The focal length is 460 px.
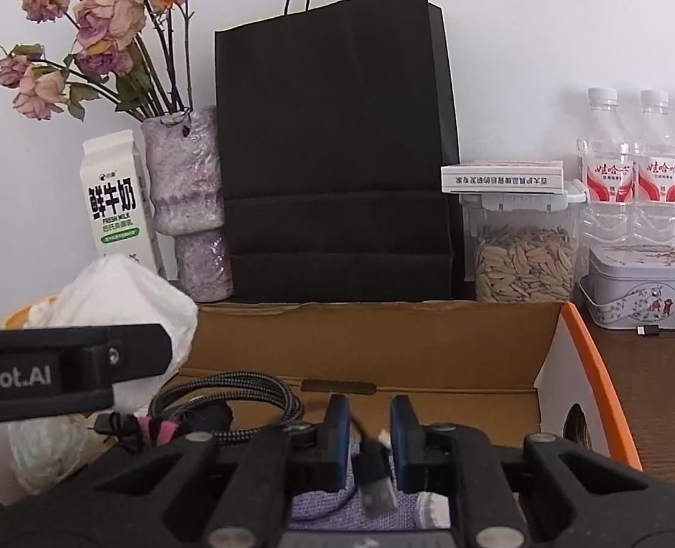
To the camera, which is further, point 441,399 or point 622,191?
point 622,191

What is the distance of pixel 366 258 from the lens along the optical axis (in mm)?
463

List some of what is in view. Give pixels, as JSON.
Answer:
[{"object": "purple cloth", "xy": [319, 506]}, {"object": "braided cable", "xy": [245, 389]}]

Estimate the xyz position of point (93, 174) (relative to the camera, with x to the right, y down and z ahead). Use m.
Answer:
(-0.298, -0.124, 0.490)

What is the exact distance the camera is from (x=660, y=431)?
8.88 inches

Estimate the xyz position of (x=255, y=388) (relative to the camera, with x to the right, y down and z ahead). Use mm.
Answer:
(-51, 70, 271)

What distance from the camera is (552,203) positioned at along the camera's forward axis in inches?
14.14

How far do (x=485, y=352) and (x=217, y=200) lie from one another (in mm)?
364

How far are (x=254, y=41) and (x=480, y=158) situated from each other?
28.6 cm

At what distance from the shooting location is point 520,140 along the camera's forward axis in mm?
472

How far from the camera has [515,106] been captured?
1.515 ft

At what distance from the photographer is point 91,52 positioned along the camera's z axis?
0.396 m

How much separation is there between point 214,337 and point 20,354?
0.899 feet

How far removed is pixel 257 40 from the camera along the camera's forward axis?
44.6 cm

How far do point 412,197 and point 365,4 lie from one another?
0.655 ft

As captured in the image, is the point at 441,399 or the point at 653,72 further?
the point at 653,72

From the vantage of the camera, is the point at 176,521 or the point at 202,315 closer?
the point at 176,521

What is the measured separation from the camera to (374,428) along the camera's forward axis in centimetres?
28.8
